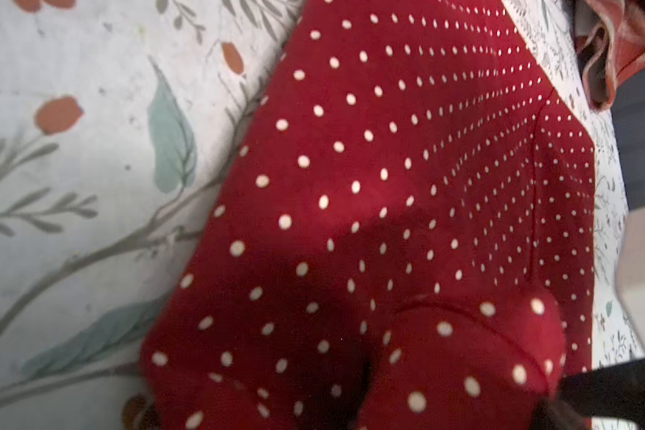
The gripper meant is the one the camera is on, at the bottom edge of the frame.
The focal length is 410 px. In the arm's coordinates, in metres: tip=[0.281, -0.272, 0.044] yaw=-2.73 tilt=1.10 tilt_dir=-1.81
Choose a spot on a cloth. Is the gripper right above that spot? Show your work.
Cloth: pixel (389, 279)
Where the gripper would land: (369, 422)
Gap right in the image ≈ 0.032 m
Gap up in the image ≈ 0.035 m
Image right, in the arm's axes = (cos(yaw), sin(yaw)) = (cos(-2.73), sin(-2.73)) = (-0.916, -0.400)
Image up, in the arm's axes = (-sin(yaw), cos(yaw)) = (0.400, -0.916)
Move = gap right * image right + gap up * image up = 0.032 * (-0.916, -0.400) + 0.035 * (0.400, -0.916) = (-0.015, -0.045) m
Target = tip + move = (0.281, -0.272) + (-0.015, -0.045) = (0.266, -0.317) m
Length of the move = sqrt((-0.015)^2 + (-0.045)^2) = 0.047 m
Lined up (within 0.02 m)? 0.047 >= 0.02, so no
